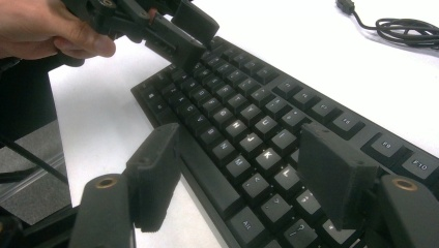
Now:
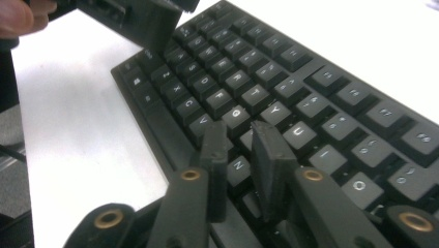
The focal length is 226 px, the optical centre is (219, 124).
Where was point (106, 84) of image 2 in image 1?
[127, 99]
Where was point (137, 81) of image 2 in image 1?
[151, 95]
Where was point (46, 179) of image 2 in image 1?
[80, 169]
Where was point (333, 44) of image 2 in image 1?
[299, 66]
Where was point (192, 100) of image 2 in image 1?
[192, 107]
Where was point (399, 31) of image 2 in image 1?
[345, 55]
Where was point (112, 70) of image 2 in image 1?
[132, 89]
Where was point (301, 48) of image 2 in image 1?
[271, 68]
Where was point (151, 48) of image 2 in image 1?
moved
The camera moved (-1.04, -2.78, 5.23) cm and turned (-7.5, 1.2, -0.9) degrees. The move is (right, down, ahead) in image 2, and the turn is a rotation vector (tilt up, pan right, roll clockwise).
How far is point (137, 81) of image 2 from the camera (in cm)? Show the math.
In image 1: (151, 95)
Lens distortion: small
With the camera's turn undone = (151, 95) rotated by (7.5, -1.2, 0.9) degrees = (145, 63)
Parallax in y = 63 - 81 = -18 px
Pixels from centre = 63 - 124 = -61 px
Depth = (focal length · move down - pixels from centre · move ahead) / parallax = (226 · (-2.78) - (-61) · 5.23) / (-18) = (-628.28 - (-319.03)) / (-18) = -309.25 / (-18) = 17.2 cm
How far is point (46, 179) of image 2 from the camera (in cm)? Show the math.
In image 1: (80, 169)
Lens distortion: small
With the camera's turn undone = (80, 169) rotated by (7.5, -1.2, 0.9) degrees = (75, 137)
Parallax in y = 137 - 179 = -42 px
Pixels from centre = 137 - 124 = 13 px
Depth = (focal length · move down - pixels from centre · move ahead) / parallax = (226 · (-2.78) - 13 · 5.23) / (-42) = (-628.28 - 67.99) / (-42) = -696.27 / (-42) = 16.6 cm
